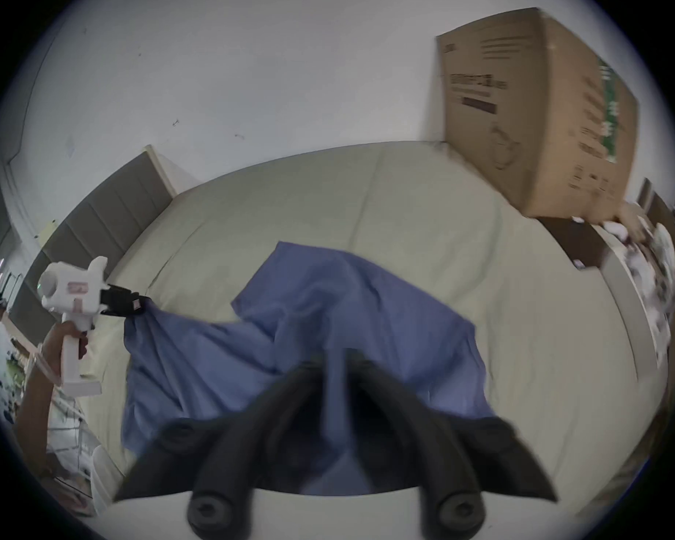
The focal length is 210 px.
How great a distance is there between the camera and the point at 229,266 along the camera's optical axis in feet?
1.282

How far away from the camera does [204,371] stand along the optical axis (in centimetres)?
23.9

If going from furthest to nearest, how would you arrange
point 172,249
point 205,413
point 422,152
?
point 422,152 > point 172,249 > point 205,413

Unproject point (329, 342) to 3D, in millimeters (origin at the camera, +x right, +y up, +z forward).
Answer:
(-9, -89, 245)

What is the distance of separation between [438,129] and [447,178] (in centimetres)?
45.6

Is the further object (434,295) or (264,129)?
(264,129)

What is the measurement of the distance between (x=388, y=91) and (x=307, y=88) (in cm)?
32.9

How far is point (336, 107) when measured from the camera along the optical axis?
68.9 centimetres

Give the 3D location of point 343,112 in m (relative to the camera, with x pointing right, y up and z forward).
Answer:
(0.028, 0.654, 0.706)

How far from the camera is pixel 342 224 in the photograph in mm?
410

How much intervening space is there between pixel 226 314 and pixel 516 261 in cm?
49.9

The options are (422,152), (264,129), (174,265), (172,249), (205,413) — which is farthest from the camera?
(264,129)

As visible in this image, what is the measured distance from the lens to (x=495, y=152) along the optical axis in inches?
15.76

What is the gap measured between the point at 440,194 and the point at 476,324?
330mm

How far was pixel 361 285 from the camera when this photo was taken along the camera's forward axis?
285mm

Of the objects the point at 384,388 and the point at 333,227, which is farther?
the point at 333,227

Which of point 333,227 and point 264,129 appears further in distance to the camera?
point 264,129

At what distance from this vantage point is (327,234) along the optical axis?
398 millimetres

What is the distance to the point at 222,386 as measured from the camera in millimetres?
222

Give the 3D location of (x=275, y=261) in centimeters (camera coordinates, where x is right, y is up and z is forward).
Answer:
(-11.5, 1.5, 37.0)

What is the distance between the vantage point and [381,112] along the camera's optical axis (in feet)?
2.273

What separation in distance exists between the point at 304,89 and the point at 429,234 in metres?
0.786

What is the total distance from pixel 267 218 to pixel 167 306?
318mm
